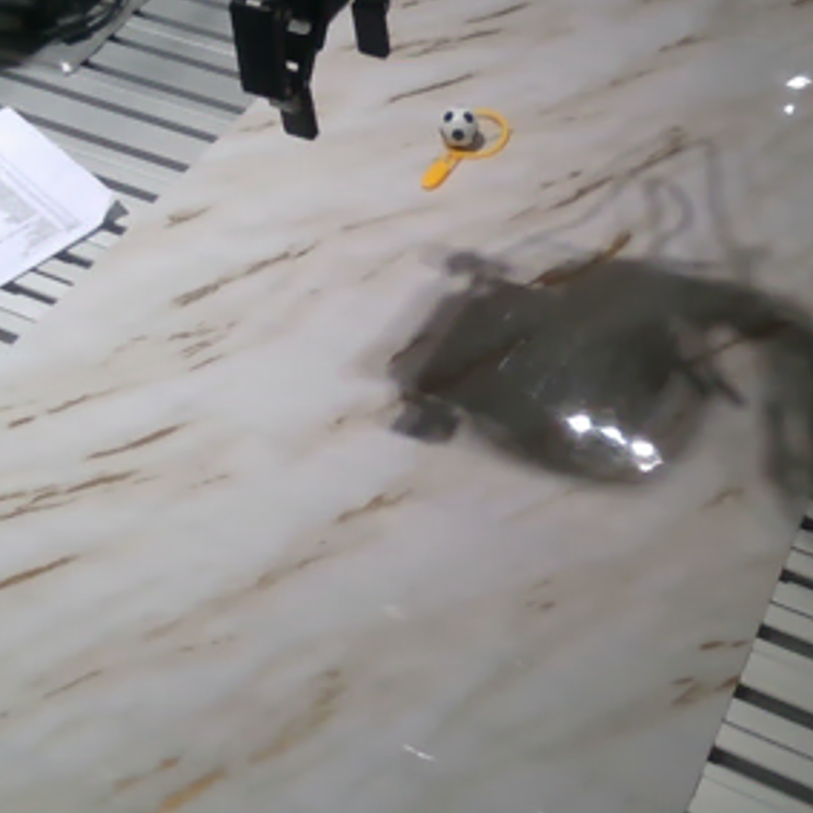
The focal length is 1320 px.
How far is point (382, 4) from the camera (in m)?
0.843
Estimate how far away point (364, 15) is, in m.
0.846
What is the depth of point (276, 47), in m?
0.740
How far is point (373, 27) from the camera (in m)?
0.849
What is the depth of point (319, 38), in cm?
76.9
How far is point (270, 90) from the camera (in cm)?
75.8
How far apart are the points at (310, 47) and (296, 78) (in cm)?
2.0
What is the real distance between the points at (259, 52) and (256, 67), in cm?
2.0
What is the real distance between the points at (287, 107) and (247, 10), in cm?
7.4
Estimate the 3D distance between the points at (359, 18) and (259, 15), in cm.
13.4
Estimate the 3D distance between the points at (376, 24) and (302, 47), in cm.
9.3
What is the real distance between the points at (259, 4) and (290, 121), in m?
0.089
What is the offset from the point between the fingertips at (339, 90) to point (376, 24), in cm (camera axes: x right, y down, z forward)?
2.3, -4.3, 0.6
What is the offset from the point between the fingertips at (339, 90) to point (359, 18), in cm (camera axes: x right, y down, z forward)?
1.2, -4.8, 0.9
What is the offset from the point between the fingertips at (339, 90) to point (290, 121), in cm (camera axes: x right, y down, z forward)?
-2.4, 2.8, -4.2
